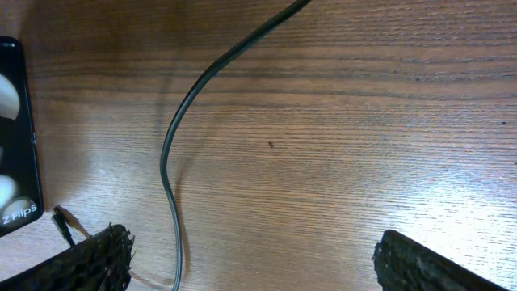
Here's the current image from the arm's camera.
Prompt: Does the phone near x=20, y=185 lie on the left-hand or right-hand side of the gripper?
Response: That's left.

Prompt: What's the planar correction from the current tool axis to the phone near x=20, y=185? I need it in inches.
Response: Shift 8.1 in left and 2.2 in down.

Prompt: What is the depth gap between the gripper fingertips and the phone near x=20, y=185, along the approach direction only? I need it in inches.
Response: Estimated 4.6 in.

